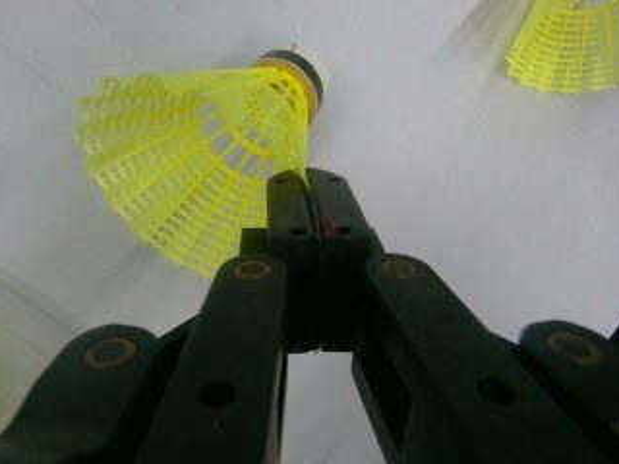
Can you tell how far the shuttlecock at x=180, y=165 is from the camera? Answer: ~149 mm
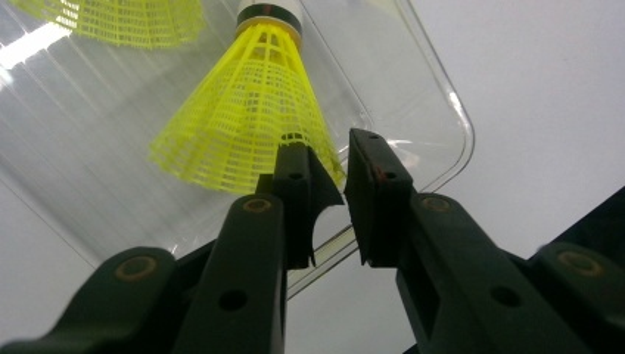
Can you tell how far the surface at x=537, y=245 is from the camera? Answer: ~207 mm
